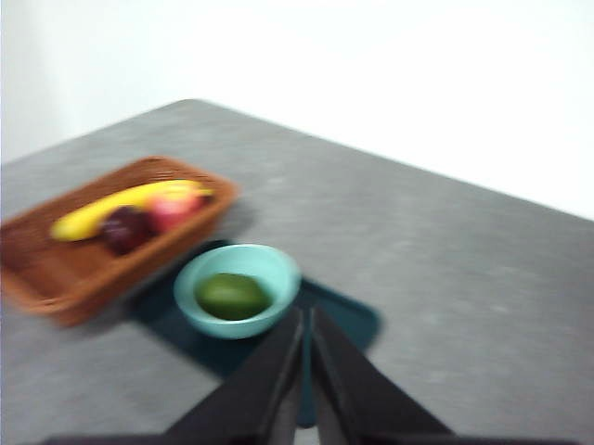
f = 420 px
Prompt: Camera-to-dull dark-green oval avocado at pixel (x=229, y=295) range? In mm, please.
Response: 441

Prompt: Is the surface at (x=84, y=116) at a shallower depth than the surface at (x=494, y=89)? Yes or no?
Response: no

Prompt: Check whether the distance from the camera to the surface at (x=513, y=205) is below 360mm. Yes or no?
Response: no

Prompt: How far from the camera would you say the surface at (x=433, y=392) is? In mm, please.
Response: 415

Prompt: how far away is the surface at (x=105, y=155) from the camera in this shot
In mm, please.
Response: 793

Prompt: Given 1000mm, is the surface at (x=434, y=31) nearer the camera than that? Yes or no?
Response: yes

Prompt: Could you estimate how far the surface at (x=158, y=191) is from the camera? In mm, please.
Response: 582

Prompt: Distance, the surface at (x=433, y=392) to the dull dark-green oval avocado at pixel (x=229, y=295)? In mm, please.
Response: 227

